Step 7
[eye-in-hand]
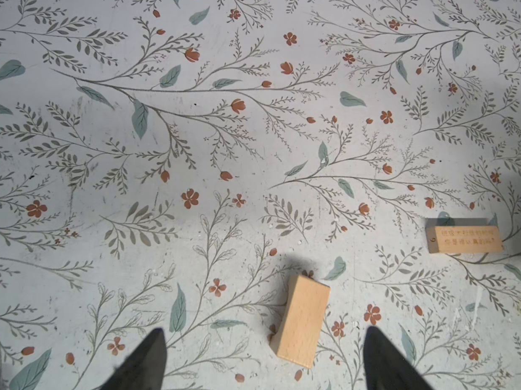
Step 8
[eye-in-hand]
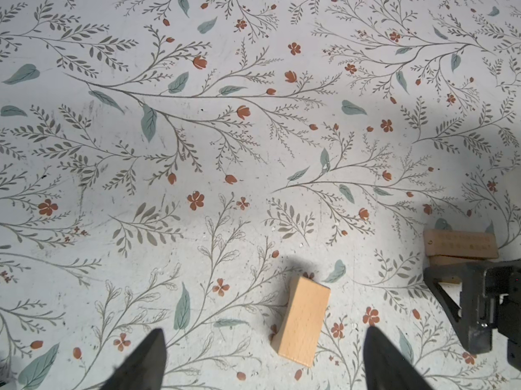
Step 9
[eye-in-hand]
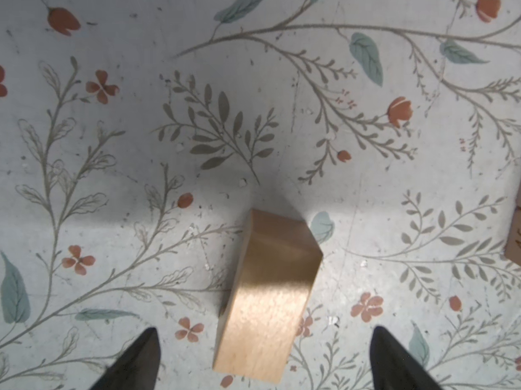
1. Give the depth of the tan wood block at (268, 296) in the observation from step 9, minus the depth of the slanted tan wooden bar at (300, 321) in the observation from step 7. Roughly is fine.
-4 in
